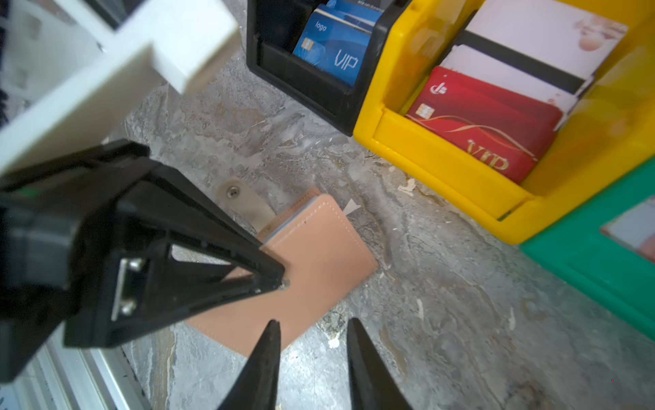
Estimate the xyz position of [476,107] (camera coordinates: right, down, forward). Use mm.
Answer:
(119, -65, 168)

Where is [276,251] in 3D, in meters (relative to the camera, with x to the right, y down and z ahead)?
(-0.022, 0.026, 0.129)

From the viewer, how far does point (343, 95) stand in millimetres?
167

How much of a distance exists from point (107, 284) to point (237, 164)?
0.496 ft

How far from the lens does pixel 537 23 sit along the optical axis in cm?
16.4

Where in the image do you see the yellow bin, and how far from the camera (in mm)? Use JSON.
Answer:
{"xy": [443, 167], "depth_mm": 143}

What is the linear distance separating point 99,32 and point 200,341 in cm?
20.0

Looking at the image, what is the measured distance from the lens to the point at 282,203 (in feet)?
0.670

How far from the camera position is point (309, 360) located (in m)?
0.170

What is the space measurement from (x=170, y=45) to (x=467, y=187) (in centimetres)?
16.0

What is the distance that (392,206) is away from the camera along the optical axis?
0.183m

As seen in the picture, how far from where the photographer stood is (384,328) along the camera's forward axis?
6.46 inches

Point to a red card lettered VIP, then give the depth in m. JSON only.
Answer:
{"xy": [474, 138], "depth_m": 0.167}

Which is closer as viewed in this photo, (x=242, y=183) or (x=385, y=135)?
(x=385, y=135)

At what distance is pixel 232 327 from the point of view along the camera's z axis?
0.457 feet

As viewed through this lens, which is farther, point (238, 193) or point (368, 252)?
point (238, 193)

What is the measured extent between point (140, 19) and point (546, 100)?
0.766 ft

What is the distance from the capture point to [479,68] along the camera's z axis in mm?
172

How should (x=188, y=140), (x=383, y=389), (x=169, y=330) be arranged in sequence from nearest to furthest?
1. (x=383, y=389)
2. (x=169, y=330)
3. (x=188, y=140)
